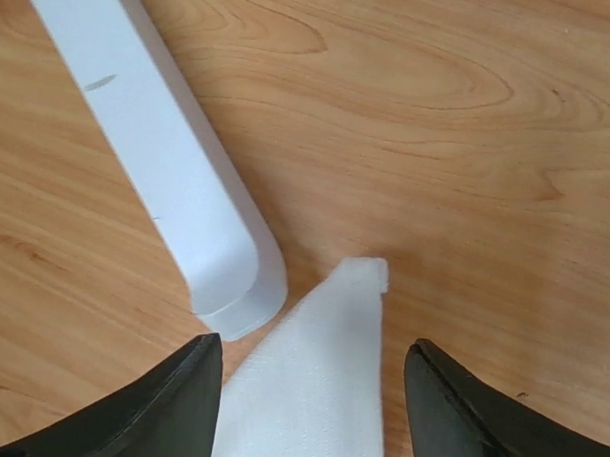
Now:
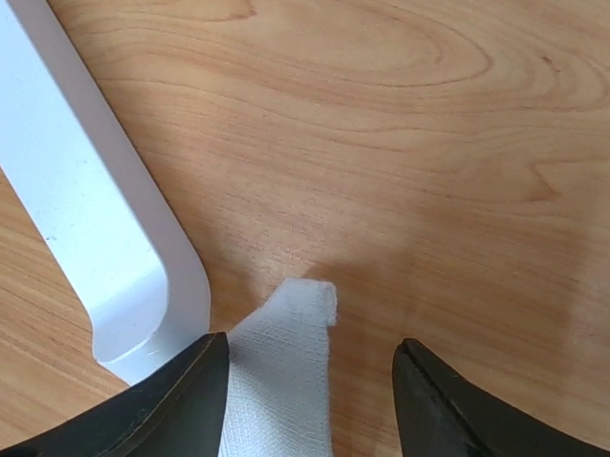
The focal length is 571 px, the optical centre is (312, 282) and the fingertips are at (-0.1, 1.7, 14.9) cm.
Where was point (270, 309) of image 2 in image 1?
[332, 282]
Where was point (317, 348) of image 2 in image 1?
[371, 312]
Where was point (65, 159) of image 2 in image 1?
[174, 156]
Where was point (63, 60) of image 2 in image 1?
[172, 78]
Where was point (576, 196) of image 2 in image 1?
[576, 197]
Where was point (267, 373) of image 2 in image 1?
[326, 338]
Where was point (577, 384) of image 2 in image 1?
[576, 346]
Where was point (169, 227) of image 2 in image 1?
[255, 214]
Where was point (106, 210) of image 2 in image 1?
[206, 197]
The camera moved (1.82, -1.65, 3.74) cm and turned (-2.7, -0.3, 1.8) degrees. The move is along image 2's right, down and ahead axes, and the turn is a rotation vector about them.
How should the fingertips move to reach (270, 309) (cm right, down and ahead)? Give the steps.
Same point in image 1: (332, 282)
Lens distortion: small
Without the rotation = (332, 282) rotated by (2.7, 0.3, -1.8) degrees = (335, 254)
Parallax in x = 335 − 270 = 65 px
Pixels from centre = 335 − 312 = 23 px
Depth = (focal length × move right − pixels from centre × move ahead) / parallax = (571 × 1.82 − 23 × 3.74) / 65 = (1039.22 − 86.02) / 65 = 953.2 / 65 = 14.7 cm
Right of the camera = (x − centre x) × depth / focal length = (270 − 312) × 14.7 / 571 = -1.1 cm
Down from the camera = (y − centre y) × depth / focal length = (309 − 282) × 14.7 / 571 = 0.7 cm
From the fingertips = (right, down, depth) − fingertips = (-1.1, 0.7, 14.7) − (-0.1, 1.7, 14.9) = (-1.0, -1.0, -0.2) cm
Is that point where the fingertips would close? maybe
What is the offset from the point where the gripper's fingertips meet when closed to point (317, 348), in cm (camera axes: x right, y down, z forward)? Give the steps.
Same point in image 1: (371, 312)
Lens distortion: small
Without the rotation = (371, 312) rotated by (2.7, 0.3, -1.8) degrees = (374, 283)
Parallax in y = 283 − 348 = -65 px
Pixels from centre = 283 − 282 = 1 px
Depth = (focal length × move down − pixels from centre × move ahead) / parallax = (571 × (-1.65) − 1 × 3.74) / (-65) = (-942.15 − 3.74) / (-65) = -945.89 / (-65) = 14.6 cm
Right of the camera = (x − centre x) × depth / focal length = (317 − 312) × 14.6 / 571 = 0.1 cm
Down from the camera = (y − centre y) × depth / focal length = (348 − 282) × 14.6 / 571 = 1.7 cm
From the fingertips = (right, down, depth) − fingertips = (0.1, 1.7, 14.6) − (-0.1, 1.7, 14.9) = (0.2, 0.0, -0.3) cm
Is that point where the fingertips would close? yes
